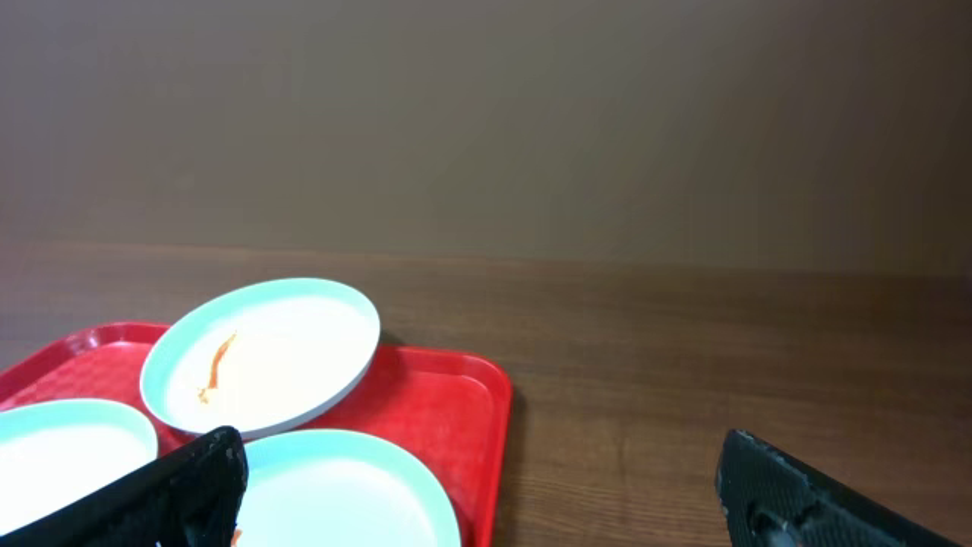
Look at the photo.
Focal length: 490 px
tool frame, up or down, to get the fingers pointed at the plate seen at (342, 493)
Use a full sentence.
In the gripper's frame, pointing straight at the plate seen at (342, 493) requires the gripper to move down.
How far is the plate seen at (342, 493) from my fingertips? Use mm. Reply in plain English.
Straight-line range from the fingertips to the plate seen at (342, 493): 243 mm.
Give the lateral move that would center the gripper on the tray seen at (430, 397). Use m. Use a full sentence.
Lining my fingers up with the tray seen at (430, 397) takes a sideways move of 0.041 m left.
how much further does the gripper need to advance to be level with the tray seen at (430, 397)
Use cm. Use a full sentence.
The along-axis distance from the fingertips to the tray seen at (430, 397) works out to 23.5 cm.
